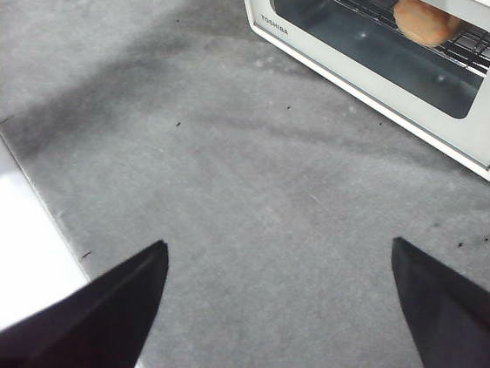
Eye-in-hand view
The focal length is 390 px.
Query: Would you say the end effector should go up or down, in its camera view, to point directly at the bread?
Result: up
Query: Can you tell me the distance from the gripper's fingers to the oven (inches)? Just the number.
Result: 13.8
Query: how far in front of the tool tip is the bread, along the approach
[inches] Just the number.
Result: 8.3
